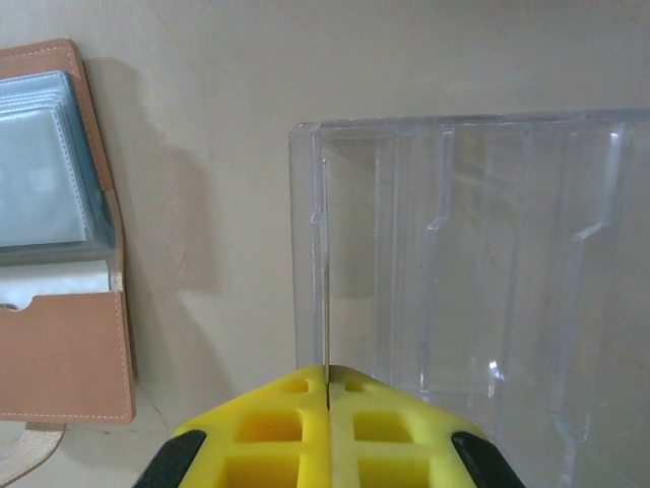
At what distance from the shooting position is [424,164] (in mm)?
141

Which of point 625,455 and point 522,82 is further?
point 625,455

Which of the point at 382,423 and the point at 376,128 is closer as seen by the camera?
the point at 382,423

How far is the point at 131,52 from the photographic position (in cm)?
15.2

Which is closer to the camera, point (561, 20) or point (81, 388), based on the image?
point (561, 20)

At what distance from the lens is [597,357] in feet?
0.479

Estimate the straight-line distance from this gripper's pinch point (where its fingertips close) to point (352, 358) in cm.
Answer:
7.2

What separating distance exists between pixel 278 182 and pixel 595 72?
112 millimetres

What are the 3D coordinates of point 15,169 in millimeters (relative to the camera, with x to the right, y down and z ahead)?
(-121, -29, 155)

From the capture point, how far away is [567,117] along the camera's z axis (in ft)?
0.427

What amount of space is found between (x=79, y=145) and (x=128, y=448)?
0.484ft

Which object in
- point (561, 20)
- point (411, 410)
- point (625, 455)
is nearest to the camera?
point (411, 410)

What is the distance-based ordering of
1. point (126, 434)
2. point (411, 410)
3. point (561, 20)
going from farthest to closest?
1. point (126, 434)
2. point (561, 20)
3. point (411, 410)

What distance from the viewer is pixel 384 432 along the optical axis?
72 millimetres

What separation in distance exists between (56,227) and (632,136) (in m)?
0.211

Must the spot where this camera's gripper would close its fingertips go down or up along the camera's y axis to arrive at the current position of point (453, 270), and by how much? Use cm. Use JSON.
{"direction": "up", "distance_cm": 2.4}

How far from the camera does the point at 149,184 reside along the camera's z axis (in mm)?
163

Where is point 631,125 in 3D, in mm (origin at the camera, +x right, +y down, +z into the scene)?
(99, -38, 127)

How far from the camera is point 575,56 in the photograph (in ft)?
0.413

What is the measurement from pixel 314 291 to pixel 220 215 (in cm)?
4.8

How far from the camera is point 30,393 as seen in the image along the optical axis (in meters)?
0.181

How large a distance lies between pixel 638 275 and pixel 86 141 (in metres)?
0.211

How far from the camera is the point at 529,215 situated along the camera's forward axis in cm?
13.9

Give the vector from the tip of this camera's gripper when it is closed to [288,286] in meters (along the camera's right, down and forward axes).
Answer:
(-0.015, -0.017, 0.068)

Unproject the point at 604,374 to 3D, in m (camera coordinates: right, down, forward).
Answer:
(0.105, 0.048, 0.147)

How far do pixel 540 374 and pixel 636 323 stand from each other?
3.7cm

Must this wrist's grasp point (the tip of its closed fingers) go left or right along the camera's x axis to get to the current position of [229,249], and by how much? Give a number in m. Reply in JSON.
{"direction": "left", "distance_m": 0.040}
